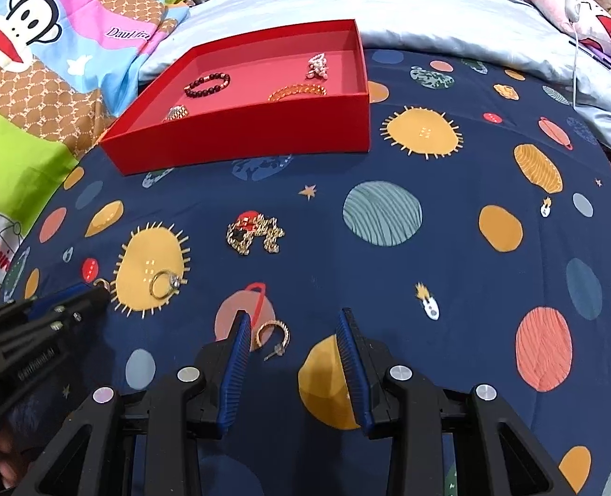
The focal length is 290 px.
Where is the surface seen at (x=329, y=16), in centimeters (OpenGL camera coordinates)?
(4.3, 36.6, -35.2)

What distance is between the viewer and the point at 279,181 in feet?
0.659

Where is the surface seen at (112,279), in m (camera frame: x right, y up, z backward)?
(-0.142, -0.024, -0.179)

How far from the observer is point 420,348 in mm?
129

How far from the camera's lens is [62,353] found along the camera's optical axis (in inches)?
3.74

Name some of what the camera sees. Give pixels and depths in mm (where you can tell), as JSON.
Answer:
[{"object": "dark beaded bracelet", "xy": [207, 84]}, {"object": "orange beaded bracelet", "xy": [297, 91]}, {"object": "shallow red cardboard tray", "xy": [245, 138], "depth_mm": 203}]

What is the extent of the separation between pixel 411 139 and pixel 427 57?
20.8 cm

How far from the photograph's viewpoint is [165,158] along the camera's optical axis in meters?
0.226

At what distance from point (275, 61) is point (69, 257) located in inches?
13.50

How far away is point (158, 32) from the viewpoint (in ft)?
1.469

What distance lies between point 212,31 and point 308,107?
41.2 centimetres

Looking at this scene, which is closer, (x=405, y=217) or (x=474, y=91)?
(x=405, y=217)

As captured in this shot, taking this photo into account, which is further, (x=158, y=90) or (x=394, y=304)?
(x=158, y=90)

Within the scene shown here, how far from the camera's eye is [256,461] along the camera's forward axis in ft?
0.363

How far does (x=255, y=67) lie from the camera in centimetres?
33.6

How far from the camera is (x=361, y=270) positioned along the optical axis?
158 millimetres

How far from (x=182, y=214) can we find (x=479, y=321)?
0.206 meters

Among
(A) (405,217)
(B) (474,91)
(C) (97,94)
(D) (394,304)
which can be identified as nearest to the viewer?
(D) (394,304)
